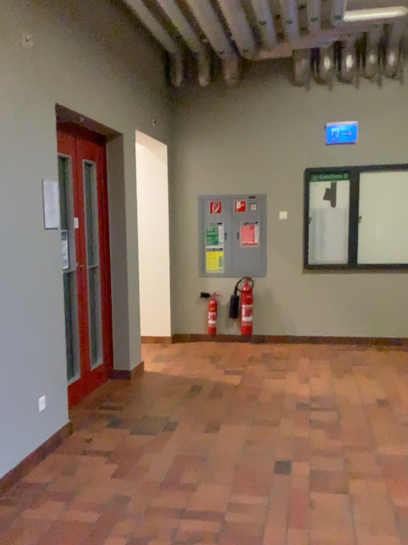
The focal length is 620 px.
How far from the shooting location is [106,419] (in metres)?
4.56

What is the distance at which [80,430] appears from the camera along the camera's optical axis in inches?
168

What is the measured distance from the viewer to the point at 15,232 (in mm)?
3445

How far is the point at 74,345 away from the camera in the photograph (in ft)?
14.9

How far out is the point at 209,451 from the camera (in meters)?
3.88

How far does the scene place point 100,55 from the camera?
4.86 metres

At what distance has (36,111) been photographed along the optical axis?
373 cm

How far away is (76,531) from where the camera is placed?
2842 millimetres

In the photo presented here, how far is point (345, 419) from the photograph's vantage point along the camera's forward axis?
4.48 meters

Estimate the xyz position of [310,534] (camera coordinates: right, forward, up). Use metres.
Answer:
(0.49, 2.82, -1.20)
